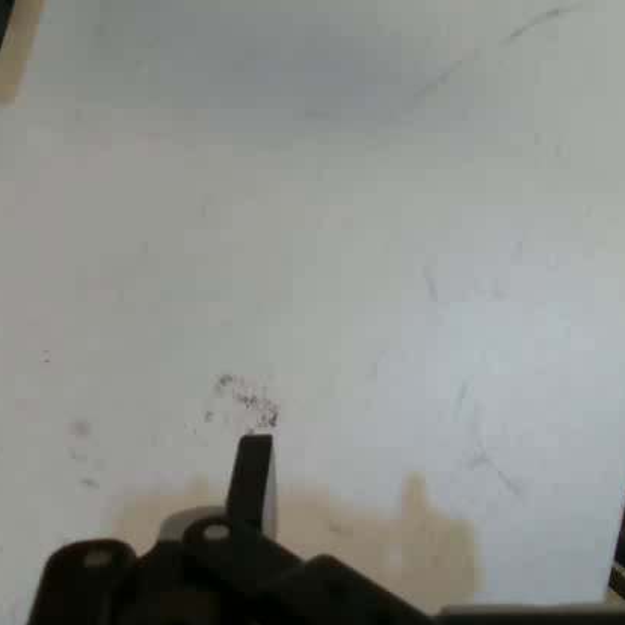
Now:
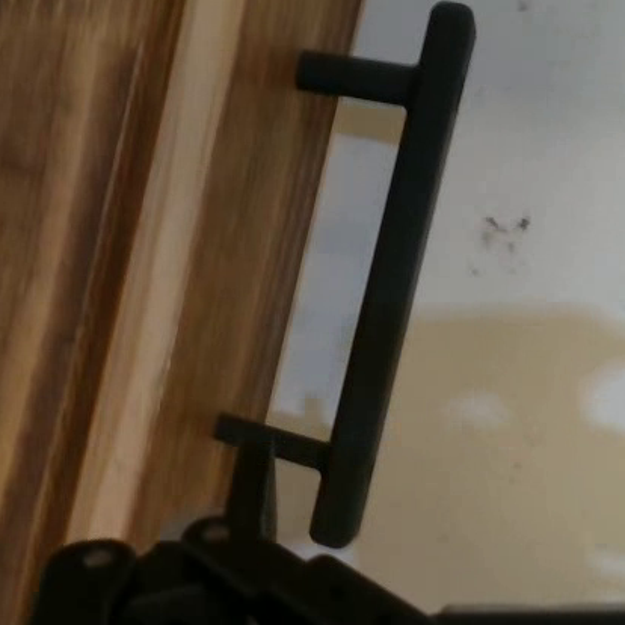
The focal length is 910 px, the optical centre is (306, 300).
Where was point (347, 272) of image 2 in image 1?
out of view
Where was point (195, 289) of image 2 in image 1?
out of view
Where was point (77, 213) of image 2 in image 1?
out of view
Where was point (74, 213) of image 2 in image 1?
out of view
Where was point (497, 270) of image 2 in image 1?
out of view
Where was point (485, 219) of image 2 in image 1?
out of view
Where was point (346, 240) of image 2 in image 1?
out of view
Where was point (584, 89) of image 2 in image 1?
out of view
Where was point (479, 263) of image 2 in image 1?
out of view
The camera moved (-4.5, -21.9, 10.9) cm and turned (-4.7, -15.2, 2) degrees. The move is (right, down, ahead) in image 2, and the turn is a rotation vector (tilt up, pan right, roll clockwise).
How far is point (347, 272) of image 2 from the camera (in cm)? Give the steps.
Same point in image 1: out of view, so can't triangulate
Depth by eye ≈ 37.5 cm
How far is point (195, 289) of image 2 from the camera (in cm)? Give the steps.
Same point in image 1: out of view, so can't triangulate
Depth by eye ≈ 27.8 cm
